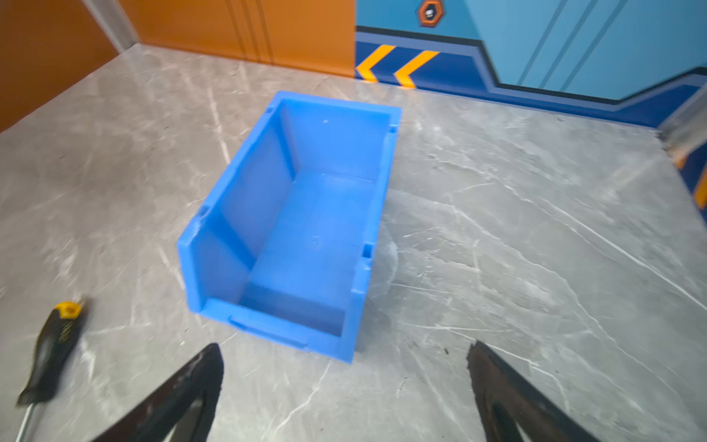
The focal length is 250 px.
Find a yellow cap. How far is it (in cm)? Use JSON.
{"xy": [70, 309], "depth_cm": 26.4}
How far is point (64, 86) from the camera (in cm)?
56.7
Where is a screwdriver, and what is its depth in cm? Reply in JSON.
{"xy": [57, 338], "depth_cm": 24.8}
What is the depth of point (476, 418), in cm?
21.9
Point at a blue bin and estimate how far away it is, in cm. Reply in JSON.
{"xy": [276, 246], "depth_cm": 31.2}
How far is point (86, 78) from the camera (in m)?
0.545
